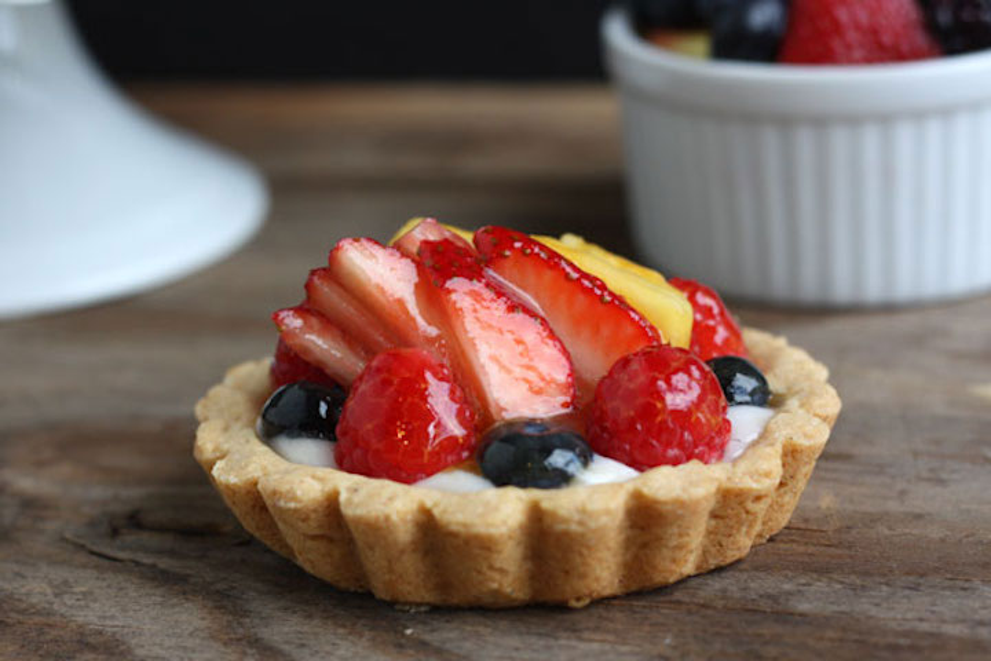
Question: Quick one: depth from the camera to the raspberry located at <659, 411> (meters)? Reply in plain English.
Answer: Depth: 0.288 m.

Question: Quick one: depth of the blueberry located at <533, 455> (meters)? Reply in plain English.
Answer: Depth: 0.285 m.

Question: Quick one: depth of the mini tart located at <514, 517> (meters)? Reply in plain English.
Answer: Depth: 0.281 m.

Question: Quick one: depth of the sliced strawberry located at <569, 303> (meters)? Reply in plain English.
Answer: Depth: 0.301 m.

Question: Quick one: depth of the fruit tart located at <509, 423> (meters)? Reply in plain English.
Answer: Depth: 0.293 m.

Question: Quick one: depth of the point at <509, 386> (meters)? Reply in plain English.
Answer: Depth: 0.296 m.

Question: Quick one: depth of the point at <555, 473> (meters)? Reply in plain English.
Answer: 0.285 m from the camera.

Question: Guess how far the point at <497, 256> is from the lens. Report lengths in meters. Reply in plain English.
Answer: It's 0.305 m away.

